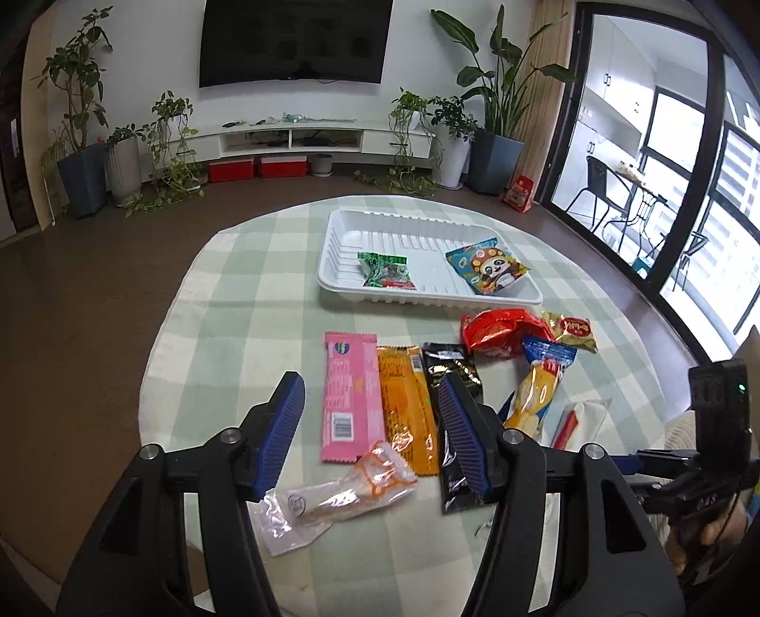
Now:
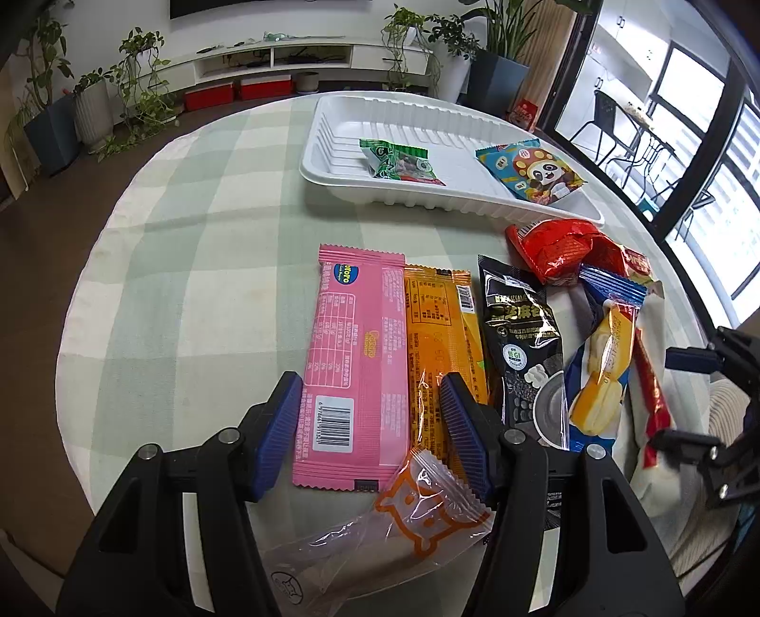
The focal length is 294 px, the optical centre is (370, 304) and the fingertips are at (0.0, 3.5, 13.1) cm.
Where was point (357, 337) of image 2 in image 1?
[351, 382]
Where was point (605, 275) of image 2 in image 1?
[539, 343]
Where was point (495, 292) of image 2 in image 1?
[431, 364]
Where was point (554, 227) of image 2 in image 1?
[488, 315]
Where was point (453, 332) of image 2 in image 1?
[408, 384]
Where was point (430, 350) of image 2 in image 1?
[395, 394]
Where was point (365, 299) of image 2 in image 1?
[354, 362]
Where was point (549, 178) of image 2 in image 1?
[497, 271]
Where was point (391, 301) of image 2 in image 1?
[369, 361]
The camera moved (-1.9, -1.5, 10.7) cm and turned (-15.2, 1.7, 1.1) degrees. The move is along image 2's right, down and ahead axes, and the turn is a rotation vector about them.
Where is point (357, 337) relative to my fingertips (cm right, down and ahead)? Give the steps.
Same point in image 1: (351, 382)
Lens distortion: too large to triangulate
Depth ≈ 13.2 cm
Right of the camera = (x − centre x) × depth ÷ focal length = (357 − 370) × 13.2 ÷ 294 = -0.6 cm
Down from the camera = (y − centre y) × depth ÷ focal length = (337 − 304) × 13.2 ÷ 294 = 1.5 cm
Offset = (right, down, depth) − fingertips = (-0.6, 1.5, 13.2) − (0.0, 3.5, 13.1) = (-0.6, -2.0, 0.1) cm
Between the fingers? no
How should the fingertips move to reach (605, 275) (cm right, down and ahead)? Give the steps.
Same point in image 1: (539, 343)
Lens distortion: too large to triangulate
Depth ≈ 15.6 cm
Right of the camera ≈ 16.4 cm
Down from the camera ≈ -2.0 cm
Offset = (right, down, depth) − fingertips = (16.4, -2.0, 15.6) − (0.0, 3.5, 13.1) = (16.4, -5.5, 2.5) cm
Between the fingers? no
